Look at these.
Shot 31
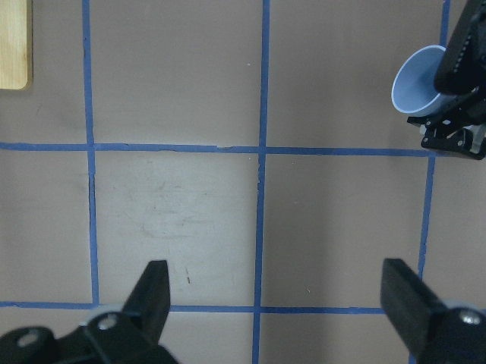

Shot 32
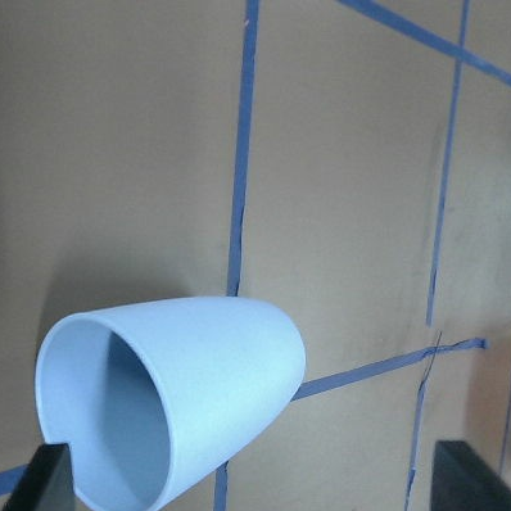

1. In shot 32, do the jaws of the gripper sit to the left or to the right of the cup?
right
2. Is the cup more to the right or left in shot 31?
right
